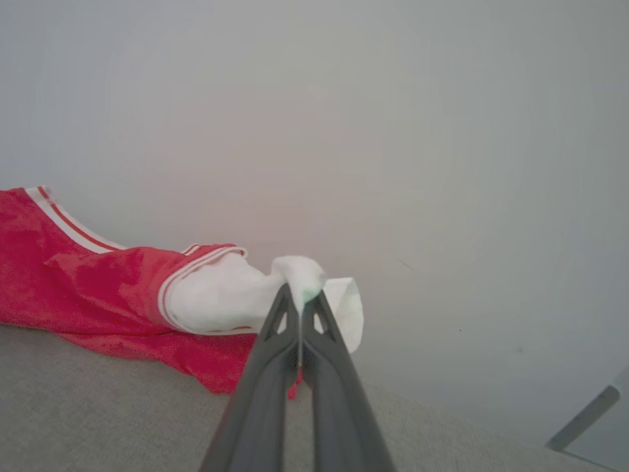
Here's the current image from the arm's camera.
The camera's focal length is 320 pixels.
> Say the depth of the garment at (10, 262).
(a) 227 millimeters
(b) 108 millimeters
a
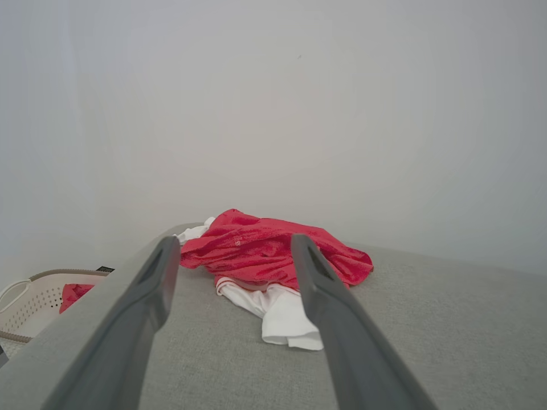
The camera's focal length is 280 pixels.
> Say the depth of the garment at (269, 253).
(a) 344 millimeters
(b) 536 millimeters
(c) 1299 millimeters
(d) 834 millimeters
a
